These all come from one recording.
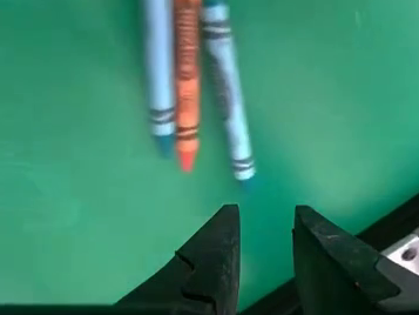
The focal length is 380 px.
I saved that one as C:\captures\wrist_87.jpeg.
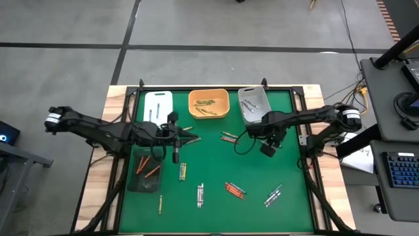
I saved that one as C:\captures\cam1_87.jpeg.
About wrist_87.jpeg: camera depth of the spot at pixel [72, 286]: 20.5 centimeters
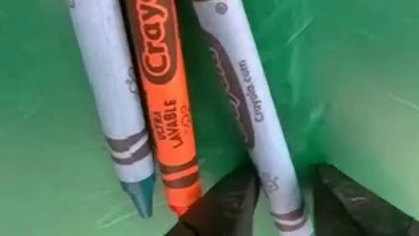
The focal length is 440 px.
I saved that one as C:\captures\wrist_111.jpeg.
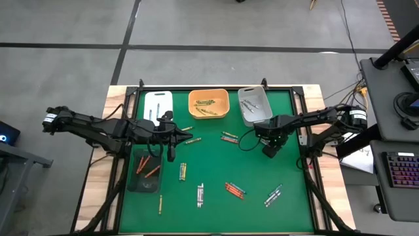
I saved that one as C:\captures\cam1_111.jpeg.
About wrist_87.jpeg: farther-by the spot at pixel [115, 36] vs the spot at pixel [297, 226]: 4.5 centimeters
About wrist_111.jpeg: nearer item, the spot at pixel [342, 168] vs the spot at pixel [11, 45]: the spot at pixel [11, 45]
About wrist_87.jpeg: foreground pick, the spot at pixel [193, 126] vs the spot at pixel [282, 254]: the spot at pixel [193, 126]
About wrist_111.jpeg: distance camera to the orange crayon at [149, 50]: 8.4 centimeters
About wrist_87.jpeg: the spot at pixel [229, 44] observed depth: 14.6 centimeters
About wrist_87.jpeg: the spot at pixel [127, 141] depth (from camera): 16.6 centimeters
